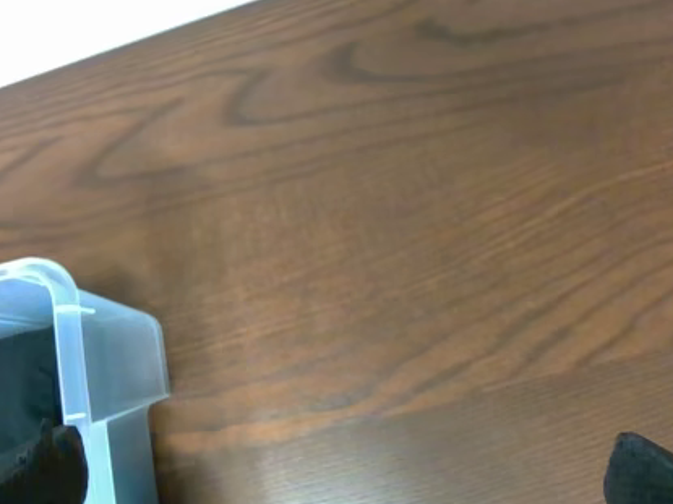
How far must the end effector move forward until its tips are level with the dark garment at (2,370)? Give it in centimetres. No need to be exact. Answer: 23 cm
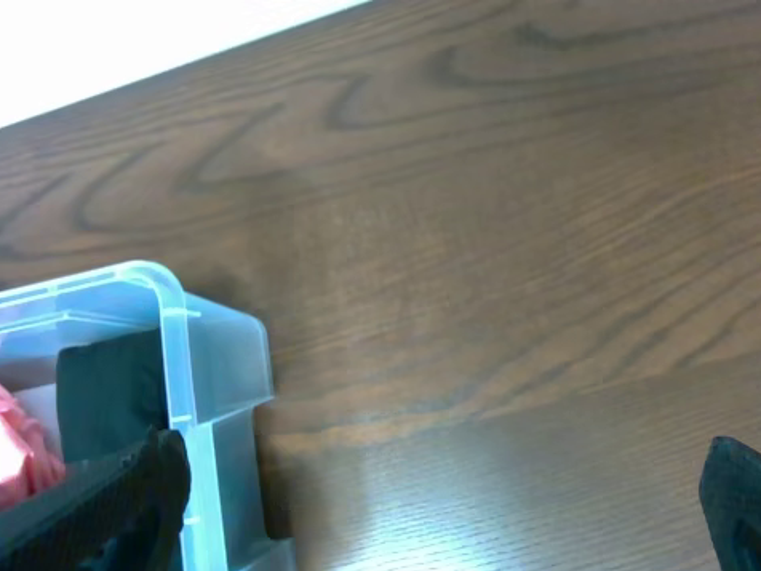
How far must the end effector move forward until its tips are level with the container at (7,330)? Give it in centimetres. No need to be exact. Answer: 21 cm
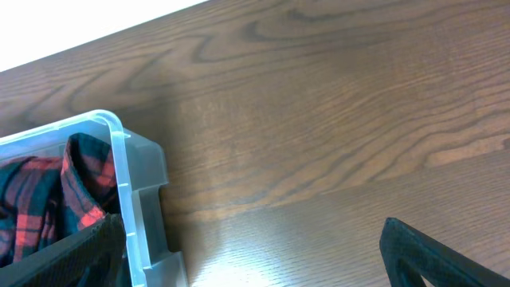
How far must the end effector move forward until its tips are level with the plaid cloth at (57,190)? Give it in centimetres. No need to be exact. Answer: 14 cm
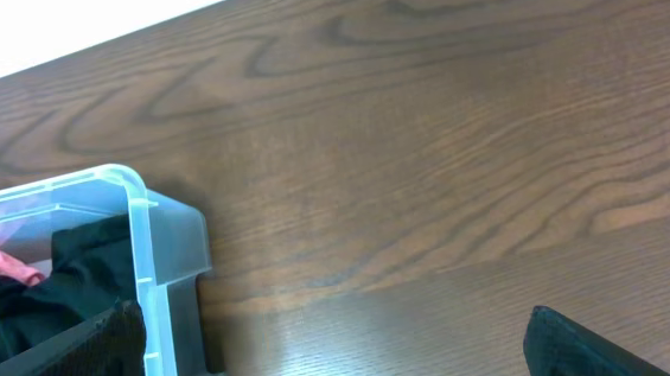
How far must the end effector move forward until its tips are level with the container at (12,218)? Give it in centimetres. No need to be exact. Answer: 20 cm
